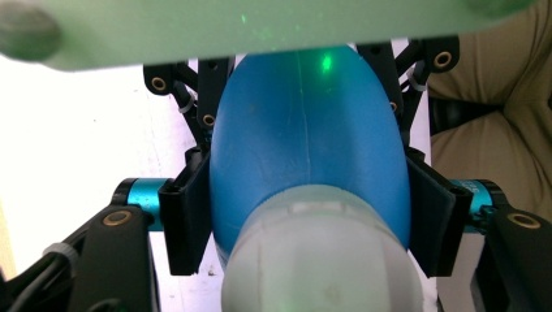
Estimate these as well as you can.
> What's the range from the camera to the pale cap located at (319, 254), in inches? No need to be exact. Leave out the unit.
2
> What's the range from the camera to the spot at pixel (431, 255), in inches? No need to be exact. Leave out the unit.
3
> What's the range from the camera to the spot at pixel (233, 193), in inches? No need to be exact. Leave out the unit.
3
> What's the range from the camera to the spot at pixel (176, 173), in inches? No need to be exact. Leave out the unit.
13
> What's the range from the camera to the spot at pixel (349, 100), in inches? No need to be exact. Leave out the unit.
3
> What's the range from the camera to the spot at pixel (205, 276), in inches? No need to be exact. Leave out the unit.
13
